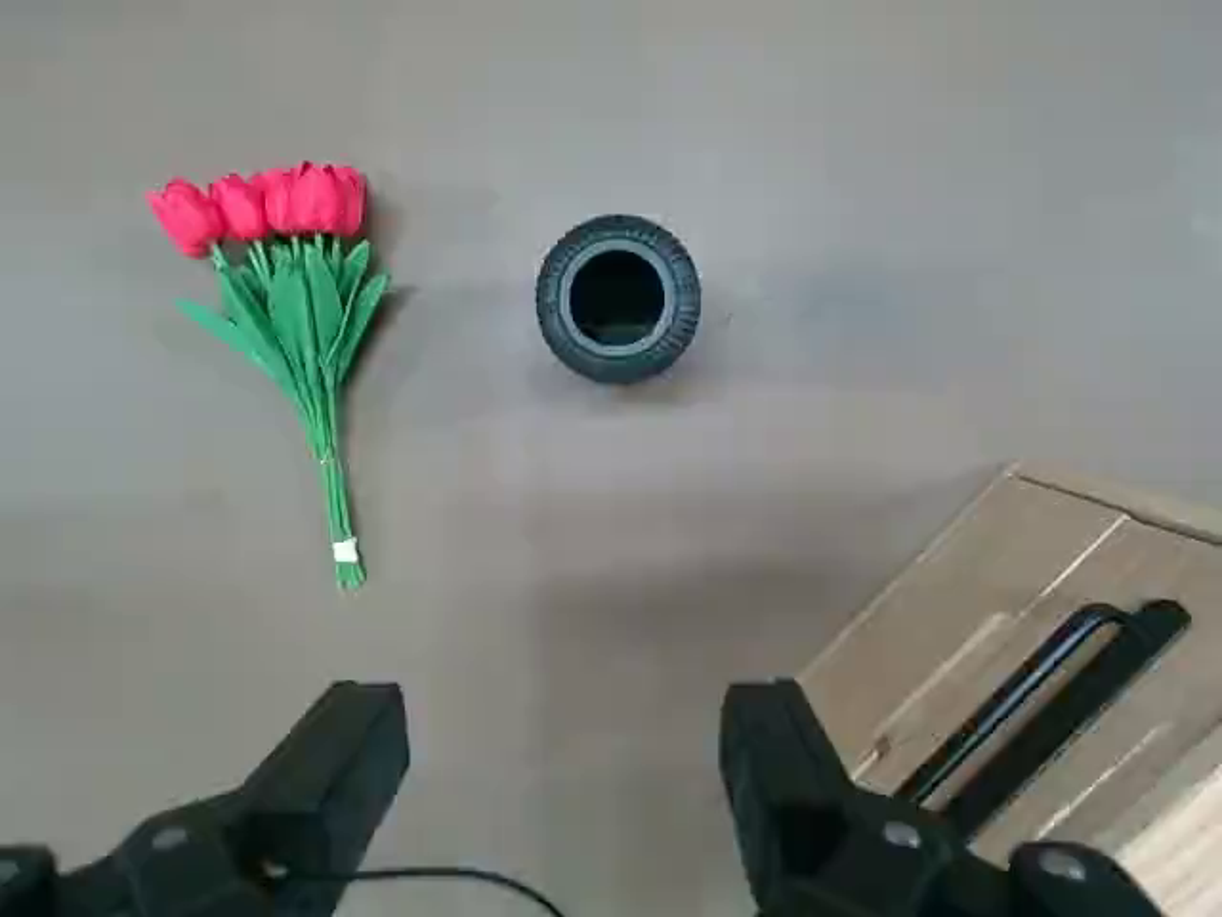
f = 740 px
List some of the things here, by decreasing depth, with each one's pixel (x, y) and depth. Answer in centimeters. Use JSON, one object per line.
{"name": "red tulip bouquet", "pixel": [298, 298], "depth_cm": 52.6}
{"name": "wooden box", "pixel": [1142, 786], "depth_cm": 31.7}

